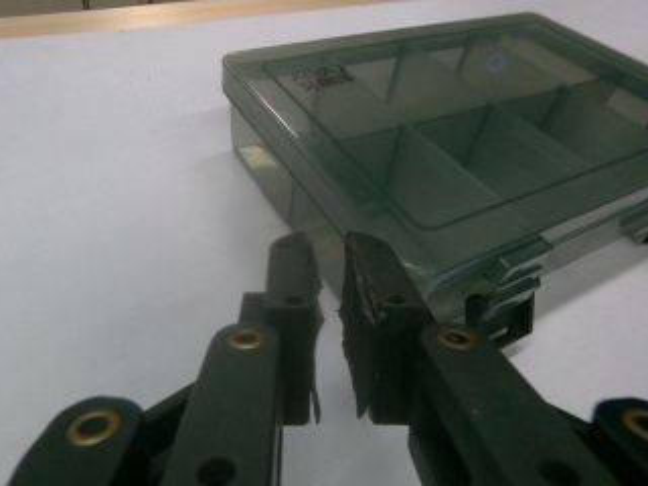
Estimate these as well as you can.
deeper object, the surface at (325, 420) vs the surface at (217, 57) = The surface at (217, 57)
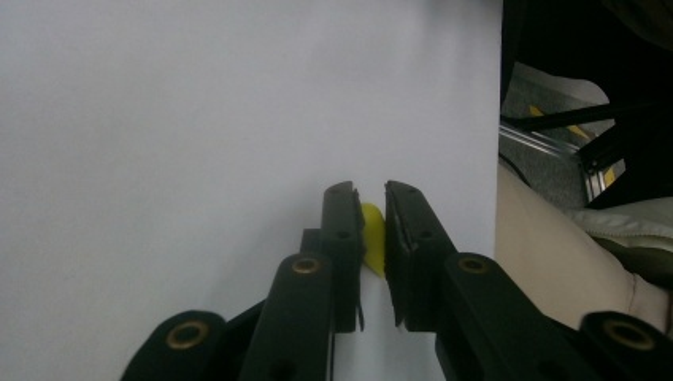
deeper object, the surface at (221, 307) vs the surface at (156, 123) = The surface at (156, 123)
